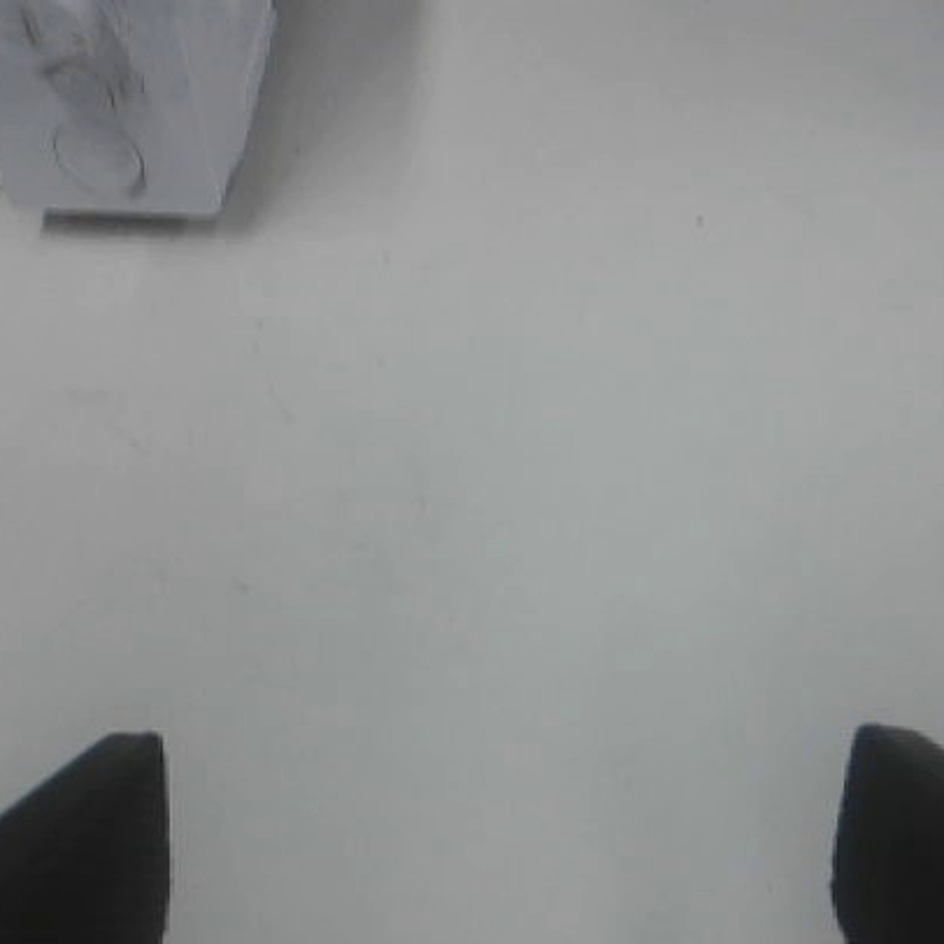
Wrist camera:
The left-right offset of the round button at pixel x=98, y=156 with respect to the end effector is 16.1 cm to the left.
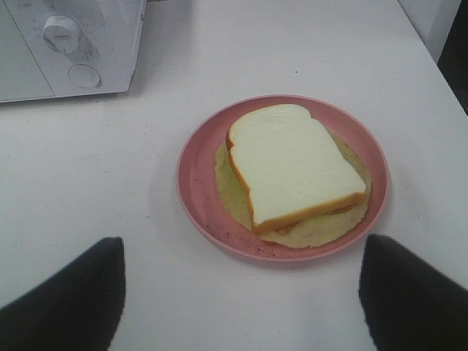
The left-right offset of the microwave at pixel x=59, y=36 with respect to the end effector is 18.5 cm to the left.
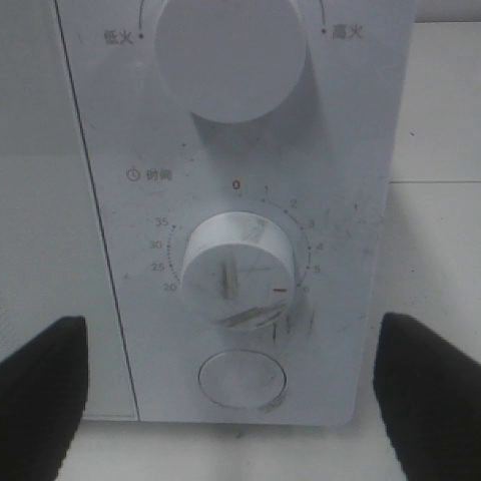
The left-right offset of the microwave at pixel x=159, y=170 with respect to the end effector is 2.2 cm to the left.
